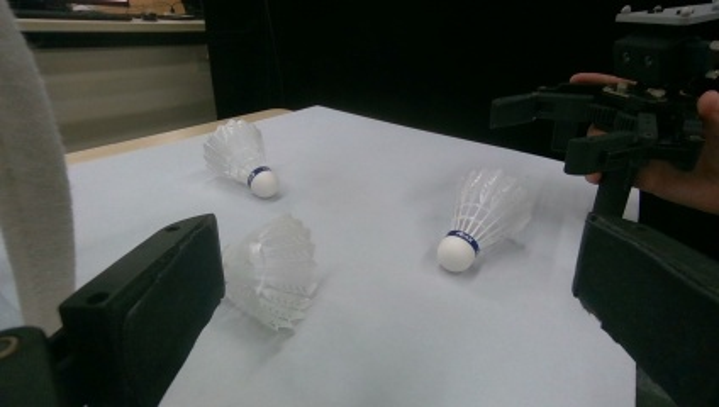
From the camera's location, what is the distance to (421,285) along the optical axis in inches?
9.61

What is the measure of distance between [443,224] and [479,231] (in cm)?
6.2

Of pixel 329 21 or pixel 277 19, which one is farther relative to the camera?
pixel 277 19

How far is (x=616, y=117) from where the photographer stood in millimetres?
258

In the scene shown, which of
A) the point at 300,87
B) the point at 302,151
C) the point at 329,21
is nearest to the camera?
the point at 302,151

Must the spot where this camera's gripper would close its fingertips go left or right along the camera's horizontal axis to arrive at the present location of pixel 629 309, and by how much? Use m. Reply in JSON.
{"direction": "right", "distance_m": 0.043}

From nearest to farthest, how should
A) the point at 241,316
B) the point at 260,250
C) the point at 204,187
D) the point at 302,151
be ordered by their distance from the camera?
the point at 260,250 < the point at 241,316 < the point at 204,187 < the point at 302,151

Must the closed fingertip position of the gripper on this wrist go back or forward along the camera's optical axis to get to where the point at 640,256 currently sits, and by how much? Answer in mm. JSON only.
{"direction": "back", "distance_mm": 42}

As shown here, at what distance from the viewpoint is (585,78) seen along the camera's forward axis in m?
0.304

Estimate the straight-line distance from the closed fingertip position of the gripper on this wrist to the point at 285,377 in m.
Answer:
0.112

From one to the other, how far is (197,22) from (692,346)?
147.4 cm

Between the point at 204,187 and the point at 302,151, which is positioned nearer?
the point at 204,187

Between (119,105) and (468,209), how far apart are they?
125.7 cm

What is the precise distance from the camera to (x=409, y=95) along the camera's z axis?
887 millimetres

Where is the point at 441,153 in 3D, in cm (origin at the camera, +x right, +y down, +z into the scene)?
(11.0, -6.5, 48.3)

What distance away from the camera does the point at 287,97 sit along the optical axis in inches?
51.70

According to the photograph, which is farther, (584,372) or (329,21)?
(329,21)

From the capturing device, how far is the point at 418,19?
0.815 metres

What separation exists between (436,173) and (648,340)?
35.7 centimetres

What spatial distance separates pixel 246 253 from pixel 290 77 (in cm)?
118.5

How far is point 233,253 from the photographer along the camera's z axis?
19.3 centimetres

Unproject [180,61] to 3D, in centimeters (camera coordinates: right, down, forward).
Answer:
(-60.8, -48.4, 125.1)

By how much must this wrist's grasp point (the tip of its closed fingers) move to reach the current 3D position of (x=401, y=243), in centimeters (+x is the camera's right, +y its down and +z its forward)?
(2.3, 2.5, 17.6)

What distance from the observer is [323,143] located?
1.608 ft

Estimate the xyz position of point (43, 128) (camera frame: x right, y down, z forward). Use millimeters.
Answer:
(-51, -12, 60)

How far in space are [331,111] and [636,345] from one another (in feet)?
2.021

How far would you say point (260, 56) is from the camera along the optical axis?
133.1cm
